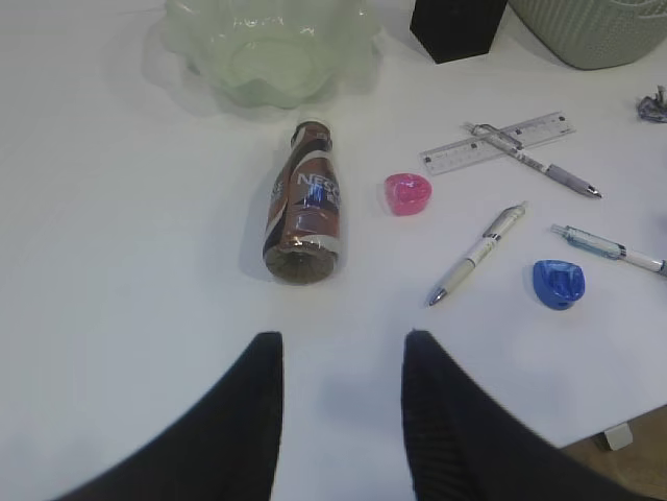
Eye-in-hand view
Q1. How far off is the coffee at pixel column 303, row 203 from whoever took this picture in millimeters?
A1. ~390 millimeters

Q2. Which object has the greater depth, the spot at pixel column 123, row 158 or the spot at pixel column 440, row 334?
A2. the spot at pixel column 123, row 158

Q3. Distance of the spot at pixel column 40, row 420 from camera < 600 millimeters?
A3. yes

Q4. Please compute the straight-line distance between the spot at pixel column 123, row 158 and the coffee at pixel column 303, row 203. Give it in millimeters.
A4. ~194 millimeters

